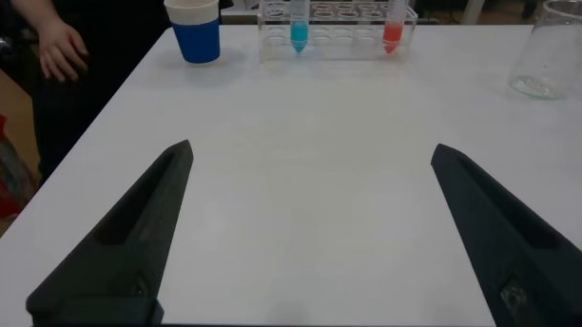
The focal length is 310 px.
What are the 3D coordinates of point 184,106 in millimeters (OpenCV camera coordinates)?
(-140, -74, 399)

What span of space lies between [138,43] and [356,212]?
2.588ft

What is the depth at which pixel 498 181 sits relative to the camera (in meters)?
0.312

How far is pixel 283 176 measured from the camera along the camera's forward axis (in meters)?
0.311

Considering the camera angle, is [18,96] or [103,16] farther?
[18,96]

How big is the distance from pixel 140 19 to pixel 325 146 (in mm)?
729

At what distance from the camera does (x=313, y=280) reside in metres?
0.232

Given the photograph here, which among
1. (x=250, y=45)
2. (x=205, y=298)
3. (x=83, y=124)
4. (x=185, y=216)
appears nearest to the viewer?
(x=205, y=298)

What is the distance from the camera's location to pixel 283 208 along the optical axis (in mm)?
281

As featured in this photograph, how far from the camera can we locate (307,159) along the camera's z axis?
329 mm

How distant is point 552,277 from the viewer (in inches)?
2.85

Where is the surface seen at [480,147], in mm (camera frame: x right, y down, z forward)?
(213, -18, 347)

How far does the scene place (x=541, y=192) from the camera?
0.299m

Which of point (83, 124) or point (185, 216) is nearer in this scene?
point (185, 216)

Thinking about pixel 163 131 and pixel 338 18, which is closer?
pixel 163 131

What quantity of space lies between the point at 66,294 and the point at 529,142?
17.23 inches

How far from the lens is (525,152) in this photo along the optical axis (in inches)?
13.44

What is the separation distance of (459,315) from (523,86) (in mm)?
360

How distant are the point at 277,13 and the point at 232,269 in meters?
0.398

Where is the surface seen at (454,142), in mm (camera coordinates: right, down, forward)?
(187, -25, 354)

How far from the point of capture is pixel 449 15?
9.166ft

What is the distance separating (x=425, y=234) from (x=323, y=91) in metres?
0.242

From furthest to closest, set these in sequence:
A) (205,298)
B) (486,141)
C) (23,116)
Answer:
(23,116) > (486,141) > (205,298)
